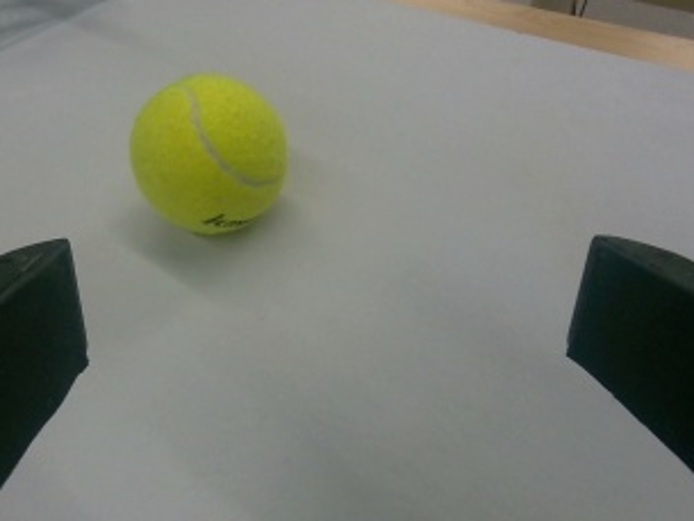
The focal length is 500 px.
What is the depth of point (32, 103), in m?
0.31
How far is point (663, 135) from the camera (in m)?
0.26
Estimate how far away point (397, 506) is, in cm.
14.9
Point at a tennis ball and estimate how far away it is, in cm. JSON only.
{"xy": [208, 146], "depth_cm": 18.4}
